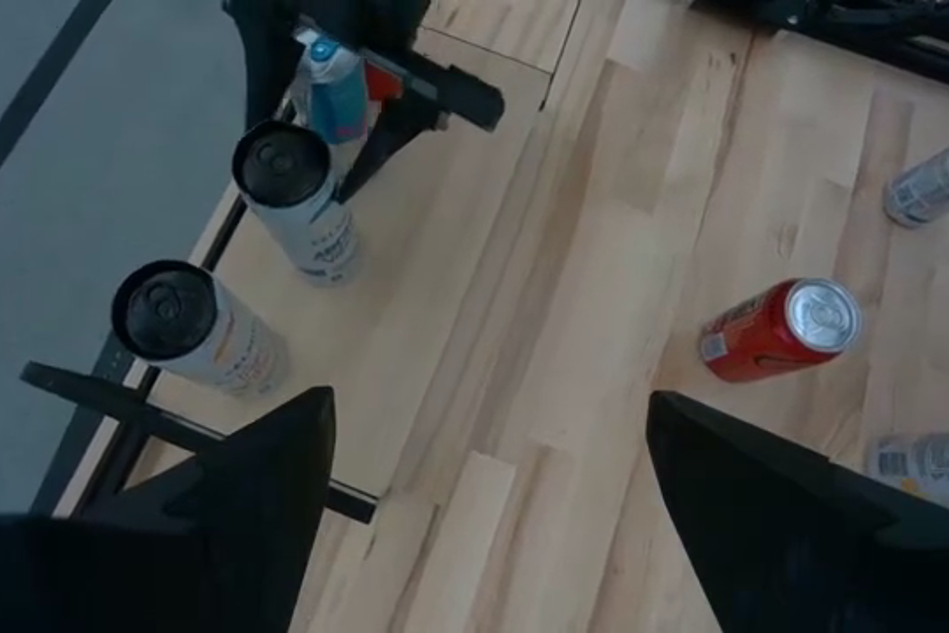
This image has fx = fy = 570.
A hand sweeping in sideways from the left side of the frame would come level with which one first, the white can @ x=188, y=327 or the blue can @ x=333, y=104?
A) the white can
B) the blue can
-> A
If we cropped this photo down to only its right half, would the white can @ x=188, y=327 still be in it?
A) yes
B) no
-> B
If the blue can @ x=333, y=104 were moved farther out on its current side of the gripper, which way would it go in the image, left or right?
A) right
B) left
-> B
